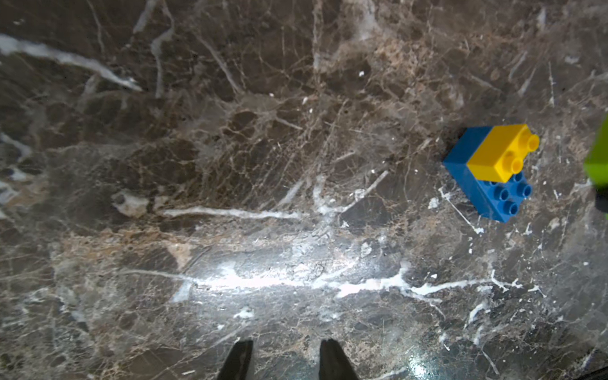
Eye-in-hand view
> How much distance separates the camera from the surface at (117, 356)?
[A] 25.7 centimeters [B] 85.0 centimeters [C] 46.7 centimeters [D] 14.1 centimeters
D
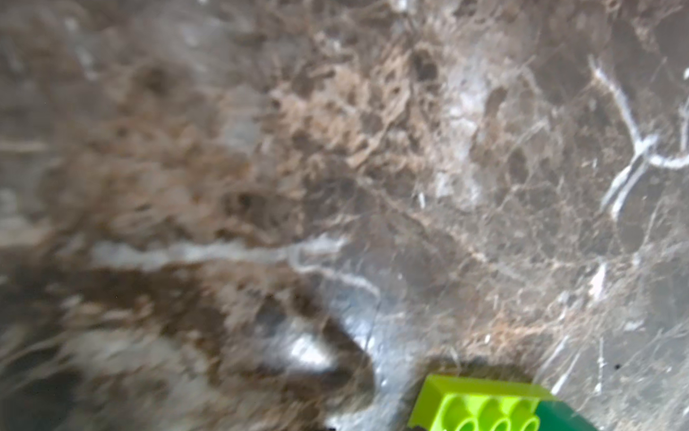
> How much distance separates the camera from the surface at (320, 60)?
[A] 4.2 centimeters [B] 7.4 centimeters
B
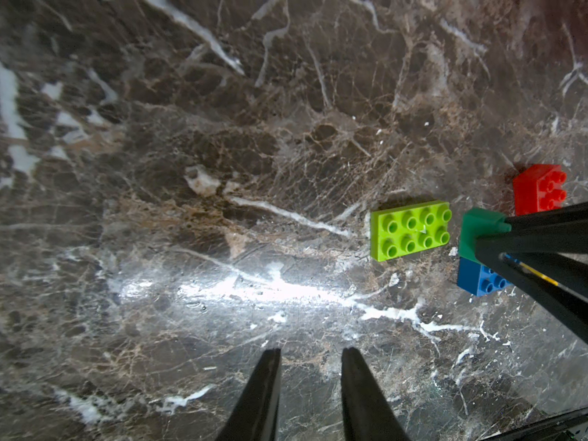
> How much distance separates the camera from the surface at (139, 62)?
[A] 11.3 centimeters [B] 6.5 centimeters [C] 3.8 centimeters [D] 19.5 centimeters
A
